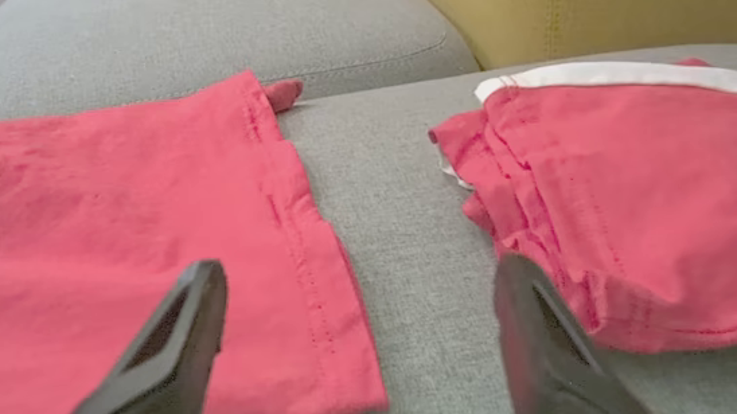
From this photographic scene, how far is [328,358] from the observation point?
0.20 meters

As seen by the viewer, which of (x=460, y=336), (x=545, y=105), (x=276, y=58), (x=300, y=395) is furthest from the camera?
(x=276, y=58)

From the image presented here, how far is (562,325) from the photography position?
93 millimetres

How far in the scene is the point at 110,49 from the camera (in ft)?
2.02

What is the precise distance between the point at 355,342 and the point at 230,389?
4.0 centimetres

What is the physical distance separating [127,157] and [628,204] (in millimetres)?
229

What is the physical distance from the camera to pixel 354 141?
1.132ft

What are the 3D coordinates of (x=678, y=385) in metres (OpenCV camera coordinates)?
(0.090, 0.052, 0.193)

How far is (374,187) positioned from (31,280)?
145 millimetres

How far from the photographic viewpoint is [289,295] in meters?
0.23

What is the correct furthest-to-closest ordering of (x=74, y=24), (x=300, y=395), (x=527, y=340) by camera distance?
1. (x=74, y=24)
2. (x=300, y=395)
3. (x=527, y=340)

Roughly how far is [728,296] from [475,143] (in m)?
0.13

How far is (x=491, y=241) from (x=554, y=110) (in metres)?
0.06

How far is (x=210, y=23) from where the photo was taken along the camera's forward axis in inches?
25.14

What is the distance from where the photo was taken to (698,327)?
0.599ft

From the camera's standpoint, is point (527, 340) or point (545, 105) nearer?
point (527, 340)

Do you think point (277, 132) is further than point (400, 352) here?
Yes

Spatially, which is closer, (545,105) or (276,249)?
(276,249)

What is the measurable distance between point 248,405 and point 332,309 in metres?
0.04

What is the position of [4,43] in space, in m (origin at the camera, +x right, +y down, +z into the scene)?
(-0.376, -0.169, 0.677)

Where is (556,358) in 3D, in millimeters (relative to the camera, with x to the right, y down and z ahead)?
(24, 20, 86)

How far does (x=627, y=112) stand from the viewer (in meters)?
0.26

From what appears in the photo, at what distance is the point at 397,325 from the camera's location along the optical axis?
22.1cm
